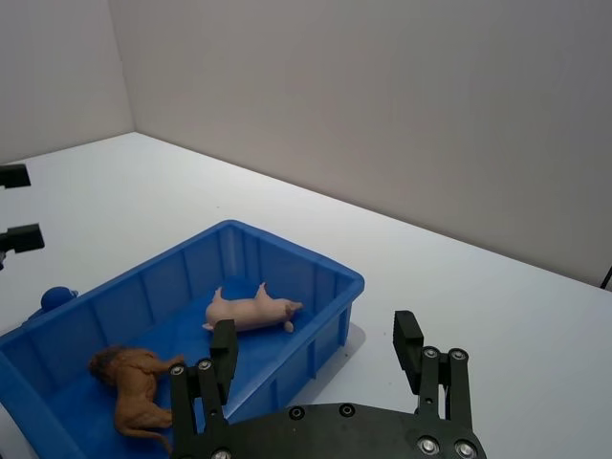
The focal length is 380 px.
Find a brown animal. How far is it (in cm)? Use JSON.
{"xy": [132, 370], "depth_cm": 29.5}
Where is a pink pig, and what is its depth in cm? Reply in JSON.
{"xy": [262, 311], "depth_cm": 36.1}
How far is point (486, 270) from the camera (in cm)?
46.1
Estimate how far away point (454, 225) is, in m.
0.521
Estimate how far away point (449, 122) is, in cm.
46.8
